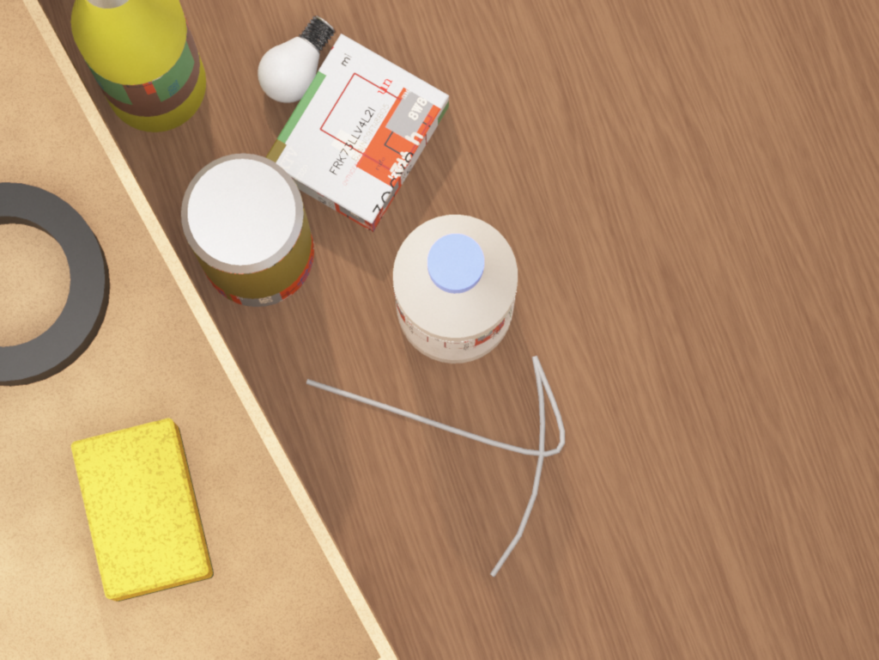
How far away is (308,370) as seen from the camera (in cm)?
148.9

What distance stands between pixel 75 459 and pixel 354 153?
0.24m

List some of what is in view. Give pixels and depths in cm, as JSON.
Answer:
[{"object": "sponge", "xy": [142, 510], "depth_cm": 143.7}, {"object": "bulb", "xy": [294, 62], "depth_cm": 148.2}]

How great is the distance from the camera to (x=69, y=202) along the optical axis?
1501mm

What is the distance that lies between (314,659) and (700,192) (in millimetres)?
352

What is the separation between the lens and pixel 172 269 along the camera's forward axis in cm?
132.5

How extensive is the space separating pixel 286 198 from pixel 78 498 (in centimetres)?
23.0

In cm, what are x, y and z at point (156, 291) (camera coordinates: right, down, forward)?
(-16.5, -2.2, 149.3)

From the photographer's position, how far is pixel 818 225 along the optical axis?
4.923 ft

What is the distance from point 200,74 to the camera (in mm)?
1481

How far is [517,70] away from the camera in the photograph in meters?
1.51

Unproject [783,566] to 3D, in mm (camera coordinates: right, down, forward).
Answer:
(197, 136, 1471)

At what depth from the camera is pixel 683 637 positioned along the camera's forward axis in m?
1.47

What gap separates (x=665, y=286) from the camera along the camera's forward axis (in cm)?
149.5

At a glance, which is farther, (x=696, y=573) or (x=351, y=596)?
(x=696, y=573)

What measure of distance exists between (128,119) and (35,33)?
0.270ft

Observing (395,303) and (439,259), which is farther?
(395,303)
